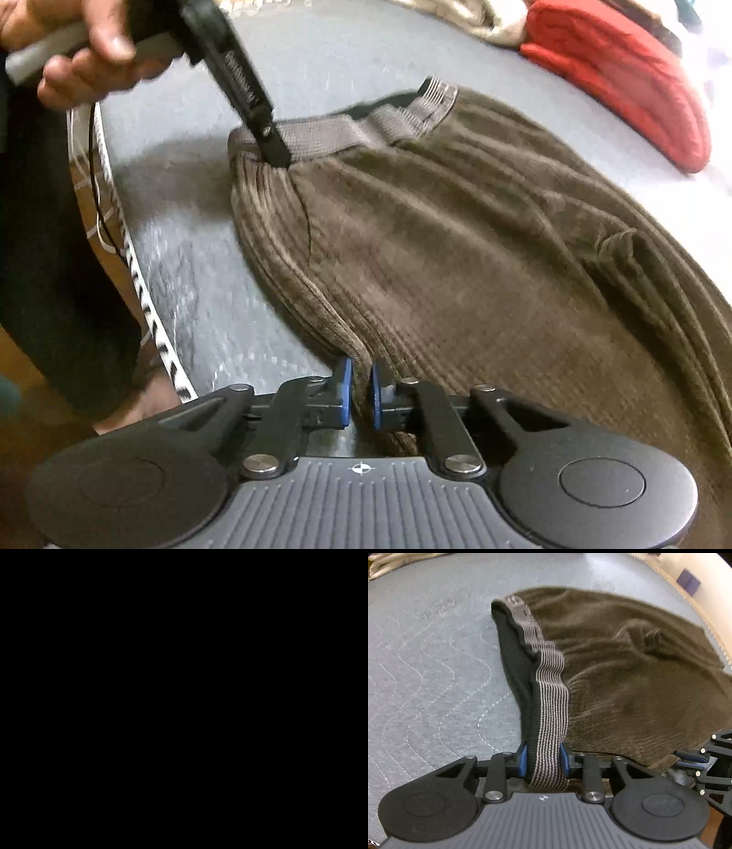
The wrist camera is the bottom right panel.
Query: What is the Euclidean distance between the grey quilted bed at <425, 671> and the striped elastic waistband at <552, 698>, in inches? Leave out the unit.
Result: 7.4
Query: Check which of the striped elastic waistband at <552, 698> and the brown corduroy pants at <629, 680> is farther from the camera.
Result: brown corduroy pants
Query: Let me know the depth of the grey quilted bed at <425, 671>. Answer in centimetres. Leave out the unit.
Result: 20.0
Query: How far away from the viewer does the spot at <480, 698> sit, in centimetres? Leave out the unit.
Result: 20.2
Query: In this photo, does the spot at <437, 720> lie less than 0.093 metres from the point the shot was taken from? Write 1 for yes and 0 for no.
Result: 0
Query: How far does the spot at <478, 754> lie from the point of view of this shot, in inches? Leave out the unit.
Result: 6.9
